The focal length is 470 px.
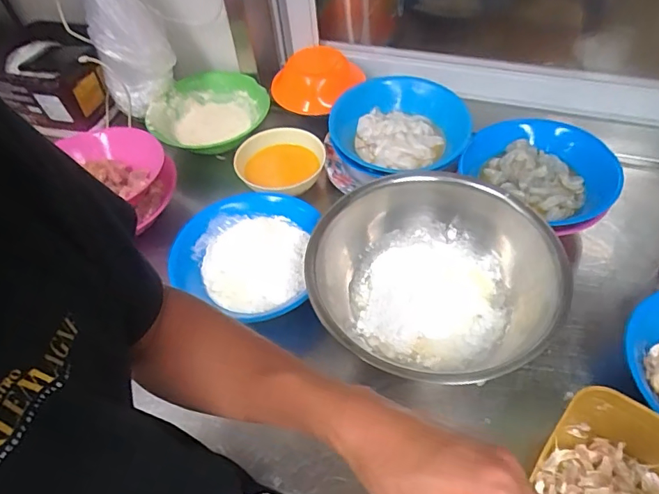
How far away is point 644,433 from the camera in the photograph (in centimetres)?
46.2

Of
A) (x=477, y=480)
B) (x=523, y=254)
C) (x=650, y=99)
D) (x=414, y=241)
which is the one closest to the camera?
(x=477, y=480)

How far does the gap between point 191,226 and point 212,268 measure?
6.4 cm

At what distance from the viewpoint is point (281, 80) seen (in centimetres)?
83.9

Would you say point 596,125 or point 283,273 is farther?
point 596,125

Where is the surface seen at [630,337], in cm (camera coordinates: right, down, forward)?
(35.2, 10.6, 54.3)

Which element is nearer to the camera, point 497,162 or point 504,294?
point 504,294

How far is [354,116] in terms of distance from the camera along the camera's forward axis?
76.1cm

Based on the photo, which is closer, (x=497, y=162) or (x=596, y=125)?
(x=497, y=162)

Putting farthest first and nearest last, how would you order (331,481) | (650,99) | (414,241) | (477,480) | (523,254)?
(650,99)
(414,241)
(523,254)
(331,481)
(477,480)

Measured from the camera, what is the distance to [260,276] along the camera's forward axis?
25.44 inches

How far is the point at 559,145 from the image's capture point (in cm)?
70.5

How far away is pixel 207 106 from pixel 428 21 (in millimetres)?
434

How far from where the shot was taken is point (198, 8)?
0.792 meters

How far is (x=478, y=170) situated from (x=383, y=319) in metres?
0.287

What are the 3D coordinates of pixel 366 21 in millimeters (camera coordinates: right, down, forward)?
(66, -406, 852)

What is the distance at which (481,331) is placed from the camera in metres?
0.579

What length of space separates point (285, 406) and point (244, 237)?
383mm

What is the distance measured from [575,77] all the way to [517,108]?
10.1 centimetres

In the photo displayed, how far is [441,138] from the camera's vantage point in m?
0.732

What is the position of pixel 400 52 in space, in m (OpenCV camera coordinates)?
(0.127, -0.344, 0.834)

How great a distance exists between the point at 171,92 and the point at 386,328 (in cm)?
57.8

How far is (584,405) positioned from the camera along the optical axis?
48.7 centimetres
